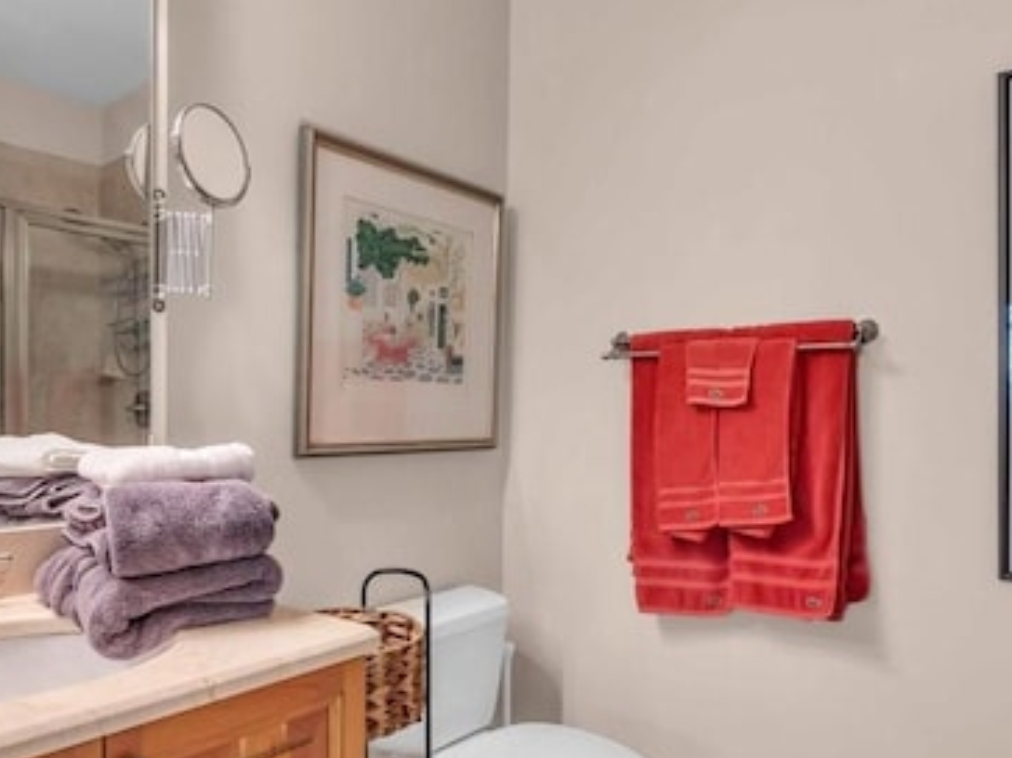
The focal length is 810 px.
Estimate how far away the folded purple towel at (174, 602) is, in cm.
113.3
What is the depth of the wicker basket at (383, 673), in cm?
129.2
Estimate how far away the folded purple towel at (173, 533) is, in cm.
113.2
